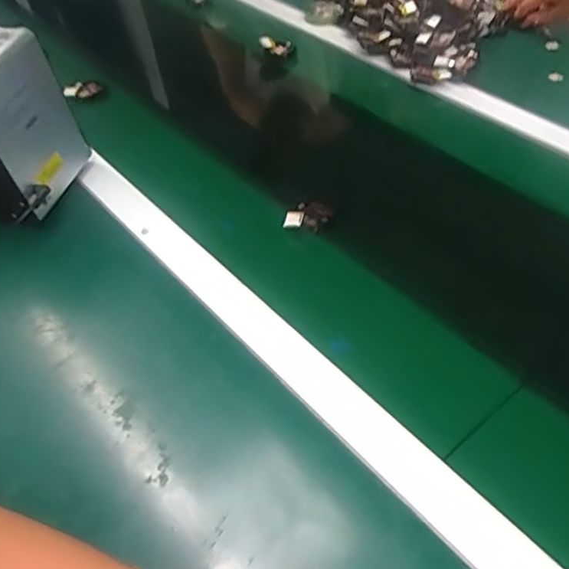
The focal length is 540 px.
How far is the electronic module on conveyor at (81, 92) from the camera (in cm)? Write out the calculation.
Edges: (63, 90), (103, 91)
Physical size: about 5.4 cm
Size in pixels = sqrt((103 - 63)^2 + (91 - 90)^2) = 40 px
Depth = focal length * physical size / size in pixels = 540 * 5.4 / 40 = 72.9 cm
